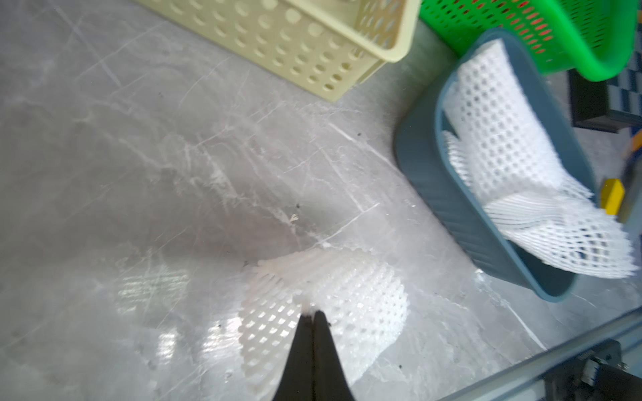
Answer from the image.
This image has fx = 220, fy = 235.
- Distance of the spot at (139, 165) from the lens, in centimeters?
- 16.0 cm
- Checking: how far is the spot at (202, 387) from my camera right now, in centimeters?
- 16.7 cm
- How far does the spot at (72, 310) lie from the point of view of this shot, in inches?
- 5.7 in
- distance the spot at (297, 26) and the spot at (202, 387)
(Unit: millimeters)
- 242 mm
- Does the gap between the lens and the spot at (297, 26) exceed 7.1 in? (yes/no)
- No
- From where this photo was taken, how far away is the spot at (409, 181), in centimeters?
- 24.5 cm
